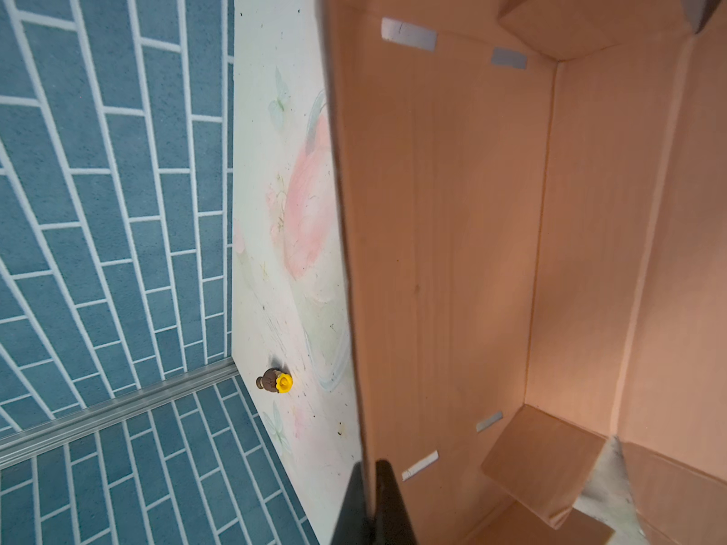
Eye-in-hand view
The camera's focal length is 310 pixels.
<question>the point at 202,352 or the point at 278,94 nearer to camera</question>
<answer>point at 278,94</answer>
<question>what depth is the point at 517,208 at
Measure in mm. Number only.</question>
<answer>137</answer>
<question>how far apart the point at 651,96 and the point at 202,352
Measure in mm. Number only.</question>
<answer>736</answer>
<question>Depth to the point at 34,431, please. Measure in mm. Number only.</question>
<answer>519</answer>
<question>Which of the two, the point at 42,393 or the point at 41,71, is further from the camera?</question>
<answer>point at 42,393</answer>
<question>Could you estimate how far the point at 651,96 is from the camera, in mm? Number only.</question>
<answer>111</answer>
<question>Find the distance between the point at 34,431 and the point at 278,94. Measure in mm. Number only.</question>
<answer>671</answer>
<question>What's the 3D distance the point at 42,393 to the point at 517,208, in mm? Number only.</question>
<answer>715</answer>
